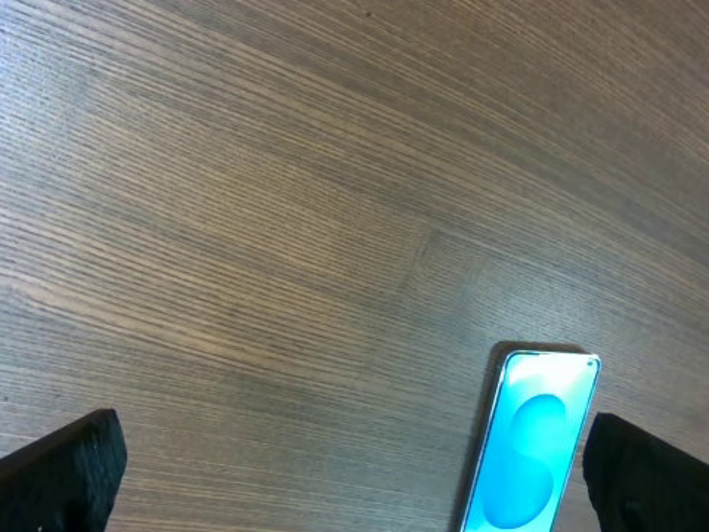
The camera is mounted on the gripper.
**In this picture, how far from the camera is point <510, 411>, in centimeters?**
It's about 28.3 centimeters away.

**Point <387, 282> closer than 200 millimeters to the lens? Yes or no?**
No

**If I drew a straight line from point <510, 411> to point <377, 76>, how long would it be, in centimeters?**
Roughly 20.3 centimeters.

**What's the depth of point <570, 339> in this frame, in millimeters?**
That's 293 millimeters.

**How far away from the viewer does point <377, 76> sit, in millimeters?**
Estimated at 224 millimeters.

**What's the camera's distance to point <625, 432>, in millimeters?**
The depth is 84 millimeters.

